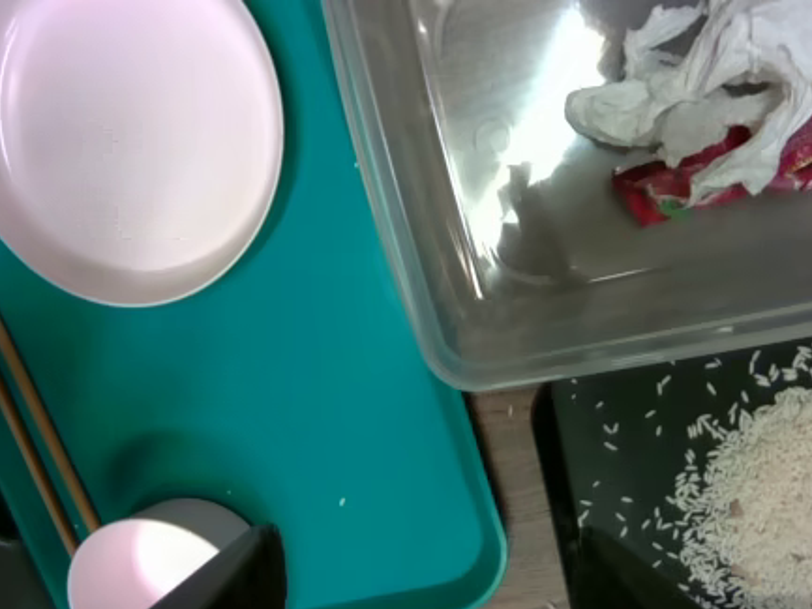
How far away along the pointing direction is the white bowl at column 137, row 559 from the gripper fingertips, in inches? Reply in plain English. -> Counting only the direction the gripper points, the white bowl at column 137, row 559 is ahead of the jaw tips by 8.2 inches.
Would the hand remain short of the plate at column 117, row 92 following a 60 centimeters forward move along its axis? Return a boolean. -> False
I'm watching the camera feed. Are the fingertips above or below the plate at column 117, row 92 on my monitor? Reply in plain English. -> The fingertips appear below the plate at column 117, row 92 in the picture.
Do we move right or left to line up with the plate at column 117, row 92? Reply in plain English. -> The lateral correction needed for the plate at column 117, row 92 is to the left.
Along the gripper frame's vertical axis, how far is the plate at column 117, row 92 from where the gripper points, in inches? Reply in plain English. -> The up/down move of the end effector in its own frame that lines it up with the plate at column 117, row 92 is 2.2 inches up.
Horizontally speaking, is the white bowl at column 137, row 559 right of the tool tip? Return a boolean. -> False
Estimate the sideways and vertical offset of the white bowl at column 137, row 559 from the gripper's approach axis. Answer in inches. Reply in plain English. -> The in-plane displacement from the gripper axis to the white bowl at column 137, row 559 amounts to 7.0 inches left and 8.2 inches down.
